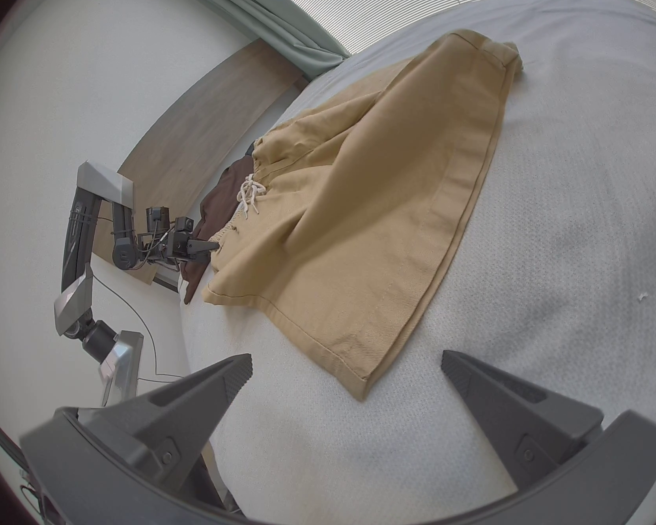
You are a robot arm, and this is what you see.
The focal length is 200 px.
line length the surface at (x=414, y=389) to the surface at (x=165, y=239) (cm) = 47.5
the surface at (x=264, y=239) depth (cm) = 16.8
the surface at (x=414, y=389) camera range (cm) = 7.0
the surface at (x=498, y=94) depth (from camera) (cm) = 8.2
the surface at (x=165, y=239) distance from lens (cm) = 35.7
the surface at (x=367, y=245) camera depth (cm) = 13.0
